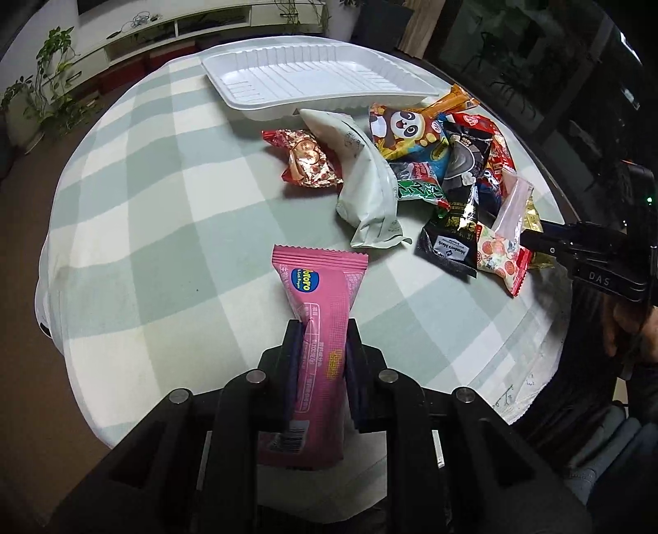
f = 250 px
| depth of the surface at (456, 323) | 148 mm. |
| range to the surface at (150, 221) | 142 mm. |
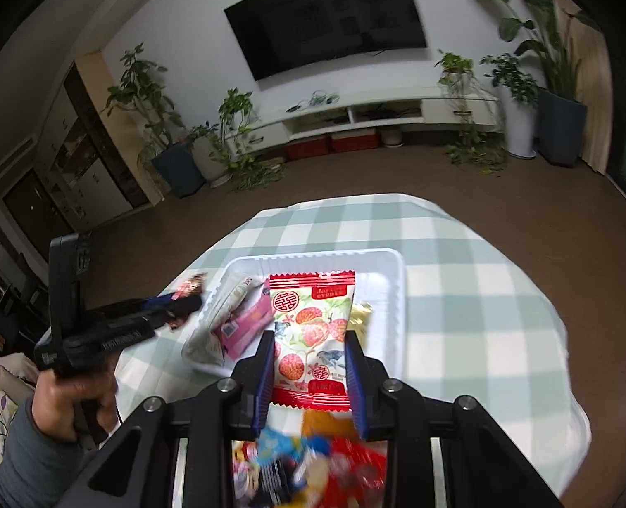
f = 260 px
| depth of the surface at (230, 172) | 2028 mm. |
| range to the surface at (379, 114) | 1563 mm. |
